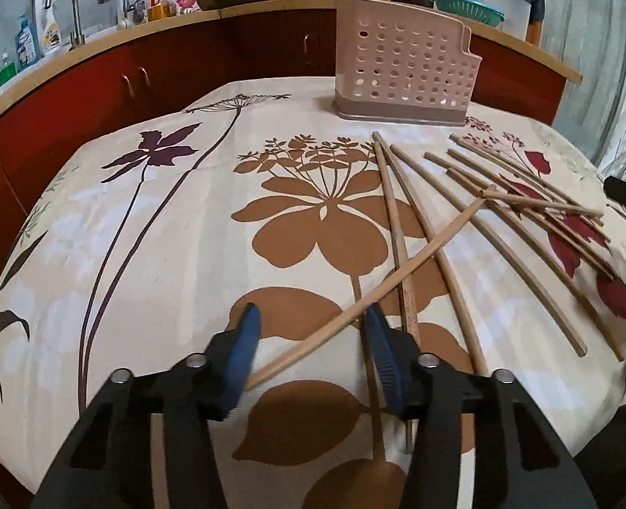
From where the picture was taken, the spot at pixel (514, 119) is about 36.2cm away.
The spot at pixel (107, 165) has a depth from the camera of 23.3cm.
The estimated depth of the spot at pixel (482, 313) from the camera is 12.7cm.
Seen from the camera, of the spot at pixel (333, 348) and the spot at pixel (433, 121) the further one is the spot at pixel (433, 121).
The camera's distance to the spot at pixel (457, 368) comes out to 10.9cm.
In this image, the depth of the spot at pixel (99, 191) is roughly 20.0cm.
In the real scene, the spot at pixel (482, 313) and the spot at pixel (457, 368) are separated by 3.8cm, point to point.
